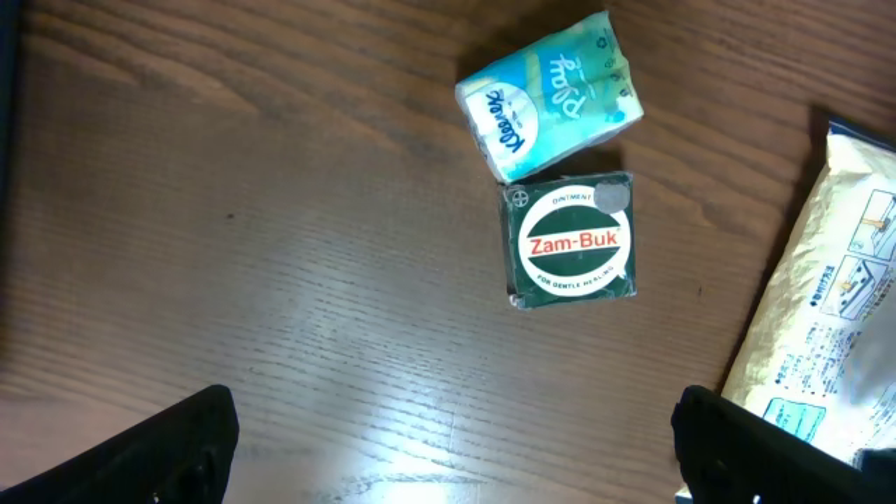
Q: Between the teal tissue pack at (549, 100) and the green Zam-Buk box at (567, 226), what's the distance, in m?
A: 0.060m
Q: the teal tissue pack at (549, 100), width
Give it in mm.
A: 50mm
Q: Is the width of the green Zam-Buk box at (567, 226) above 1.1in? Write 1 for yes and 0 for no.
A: 1
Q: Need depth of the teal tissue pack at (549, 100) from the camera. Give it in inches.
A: 8.0in
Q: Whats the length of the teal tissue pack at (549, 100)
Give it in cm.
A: 7.6cm
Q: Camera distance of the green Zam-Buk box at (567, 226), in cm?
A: 22.3cm
